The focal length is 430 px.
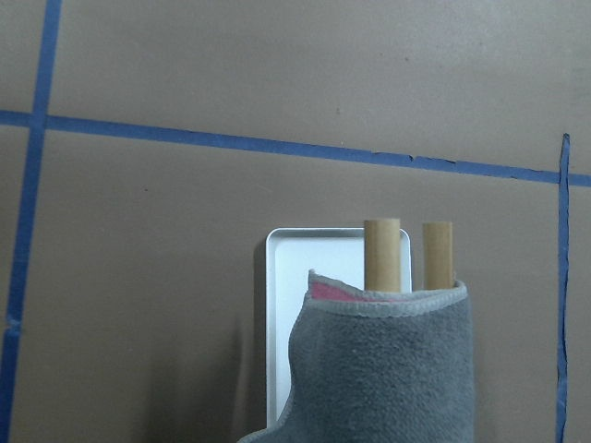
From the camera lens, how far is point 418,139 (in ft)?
1.098

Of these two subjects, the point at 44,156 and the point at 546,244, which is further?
the point at 546,244

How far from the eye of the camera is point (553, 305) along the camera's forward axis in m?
0.345

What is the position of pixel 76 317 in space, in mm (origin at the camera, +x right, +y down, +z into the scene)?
(-145, 62, 282)

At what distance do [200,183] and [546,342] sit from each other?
0.296 meters

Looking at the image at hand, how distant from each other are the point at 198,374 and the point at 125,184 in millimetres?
139

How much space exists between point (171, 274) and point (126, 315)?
0.039 metres

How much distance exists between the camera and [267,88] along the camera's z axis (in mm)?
317

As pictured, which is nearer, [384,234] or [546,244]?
[384,234]

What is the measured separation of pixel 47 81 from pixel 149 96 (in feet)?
0.219

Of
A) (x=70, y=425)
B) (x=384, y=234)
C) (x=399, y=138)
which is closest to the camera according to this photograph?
(x=384, y=234)

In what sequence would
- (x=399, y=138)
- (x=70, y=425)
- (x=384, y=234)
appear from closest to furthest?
(x=384, y=234)
(x=70, y=425)
(x=399, y=138)

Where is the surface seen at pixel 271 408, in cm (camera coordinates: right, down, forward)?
(-1.7, 12.8, 29.9)

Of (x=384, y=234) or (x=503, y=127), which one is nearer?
(x=384, y=234)

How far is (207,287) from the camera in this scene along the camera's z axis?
299 mm

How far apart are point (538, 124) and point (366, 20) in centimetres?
16.6

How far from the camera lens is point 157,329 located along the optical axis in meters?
0.291

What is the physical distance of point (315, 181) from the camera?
1.043ft

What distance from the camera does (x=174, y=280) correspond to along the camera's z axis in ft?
0.968

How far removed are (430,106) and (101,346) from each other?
11.71 inches

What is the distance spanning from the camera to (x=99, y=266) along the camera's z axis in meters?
0.287

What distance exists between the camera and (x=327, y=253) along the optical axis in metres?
0.315

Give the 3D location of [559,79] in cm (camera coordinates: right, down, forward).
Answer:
(22.2, -12.2, 36.1)
